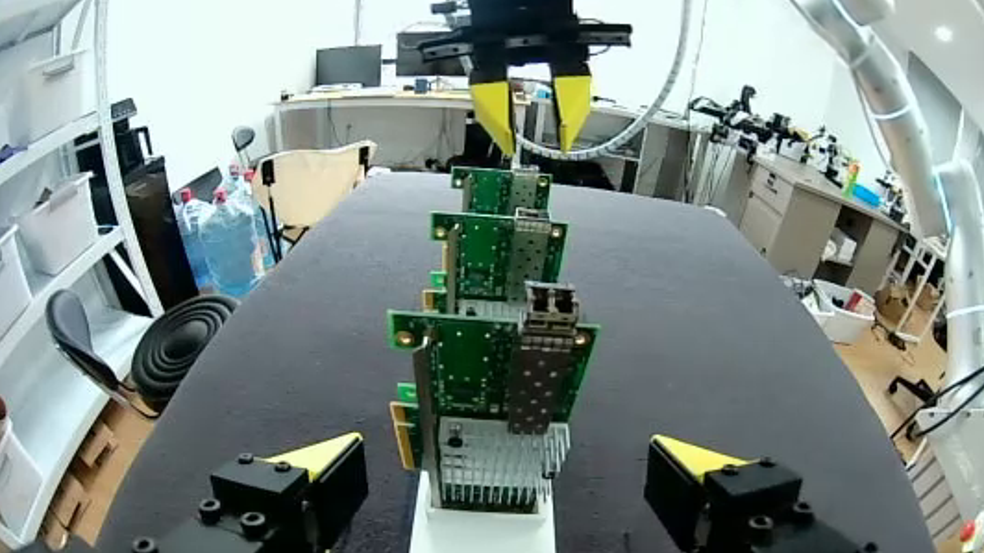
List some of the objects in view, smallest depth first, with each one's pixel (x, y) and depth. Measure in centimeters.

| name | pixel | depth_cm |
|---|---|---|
| green circuit board | [470, 361] | 12.5 |
| green circuit board | [492, 258] | 18.8 |
| green circuit board | [485, 191] | 24.5 |
| beige chair | [295, 189] | 125.7 |
| clear blue water bottle | [191, 211] | 135.6 |
| clear blue water bottle | [228, 237] | 138.8 |
| black computer monitor | [409, 61] | 241.2 |
| black computer monitor | [344, 65] | 250.8 |

